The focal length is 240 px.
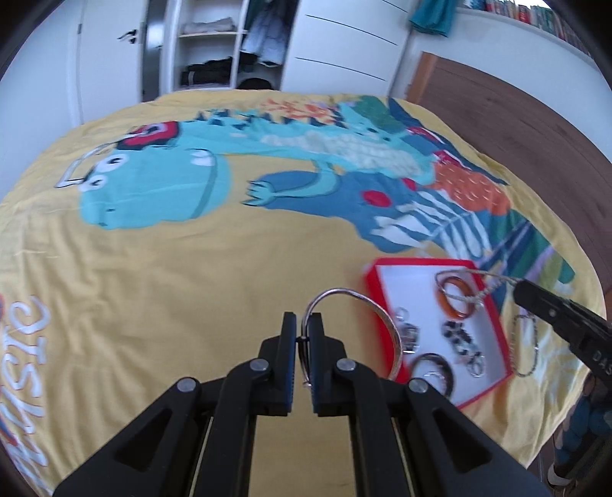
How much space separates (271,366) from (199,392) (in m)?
0.028

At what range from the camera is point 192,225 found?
0.992 feet

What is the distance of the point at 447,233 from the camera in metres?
0.408

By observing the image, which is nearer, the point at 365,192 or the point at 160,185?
the point at 160,185

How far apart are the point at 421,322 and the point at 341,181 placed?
0.298 m

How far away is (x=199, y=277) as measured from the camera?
0.258m

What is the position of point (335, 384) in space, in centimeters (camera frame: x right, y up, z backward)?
(1.1, -4.3, -7.1)

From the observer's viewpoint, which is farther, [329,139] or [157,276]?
[329,139]

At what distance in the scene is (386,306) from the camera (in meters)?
0.245

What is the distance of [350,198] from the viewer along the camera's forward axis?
1.345 feet

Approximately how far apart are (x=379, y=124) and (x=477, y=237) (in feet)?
1.954

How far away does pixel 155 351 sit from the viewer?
19.1cm

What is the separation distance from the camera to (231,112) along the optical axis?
60.4cm

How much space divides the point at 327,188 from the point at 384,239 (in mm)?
143

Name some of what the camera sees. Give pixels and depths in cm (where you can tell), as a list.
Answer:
- red jewelry box [479, 328]: 27.7 cm
- thin silver bangle [346, 293]
- dark bangle [432, 367]
- thin chain [526, 346]
- bedspread [172, 298]: 23.2 cm

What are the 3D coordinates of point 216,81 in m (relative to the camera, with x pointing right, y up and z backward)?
(-0.526, 1.069, -1.053)

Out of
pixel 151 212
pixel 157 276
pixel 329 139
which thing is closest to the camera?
pixel 157 276

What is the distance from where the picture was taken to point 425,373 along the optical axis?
231 millimetres
